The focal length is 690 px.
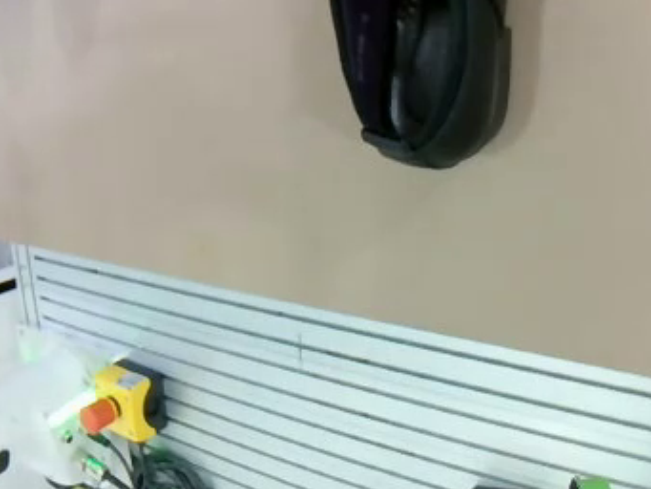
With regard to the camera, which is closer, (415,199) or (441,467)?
(415,199)

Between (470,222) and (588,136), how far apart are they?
0.092 metres

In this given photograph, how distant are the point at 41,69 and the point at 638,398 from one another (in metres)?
0.614

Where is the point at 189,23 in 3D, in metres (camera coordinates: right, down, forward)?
(-0.104, -0.168, 0.505)

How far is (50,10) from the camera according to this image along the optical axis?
0.591 meters

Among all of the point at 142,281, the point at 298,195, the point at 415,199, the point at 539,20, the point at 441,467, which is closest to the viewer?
the point at 539,20

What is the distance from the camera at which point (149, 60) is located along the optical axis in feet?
1.757

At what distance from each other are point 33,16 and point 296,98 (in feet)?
1.049

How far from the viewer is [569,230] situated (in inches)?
15.31

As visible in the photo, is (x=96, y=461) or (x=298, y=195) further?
(x=96, y=461)

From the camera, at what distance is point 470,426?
61.8 centimetres

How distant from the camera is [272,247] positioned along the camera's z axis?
1.689 feet

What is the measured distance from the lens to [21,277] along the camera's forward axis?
98.0 centimetres

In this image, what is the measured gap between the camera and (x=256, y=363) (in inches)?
29.53

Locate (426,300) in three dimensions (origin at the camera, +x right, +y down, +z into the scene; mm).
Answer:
(67, 37, 454)

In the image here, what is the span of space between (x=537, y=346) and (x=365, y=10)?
22.7 cm

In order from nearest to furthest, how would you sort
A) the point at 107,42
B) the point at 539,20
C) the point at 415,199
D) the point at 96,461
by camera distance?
the point at 539,20 < the point at 415,199 < the point at 107,42 < the point at 96,461

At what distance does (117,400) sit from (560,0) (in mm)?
685

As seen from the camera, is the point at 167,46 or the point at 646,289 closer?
the point at 646,289

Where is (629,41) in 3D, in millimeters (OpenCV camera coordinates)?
(162, -113, 343)

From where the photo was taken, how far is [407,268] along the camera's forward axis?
45.6 cm

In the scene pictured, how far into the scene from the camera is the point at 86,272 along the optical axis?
2.894ft

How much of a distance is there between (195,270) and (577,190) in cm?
31.7
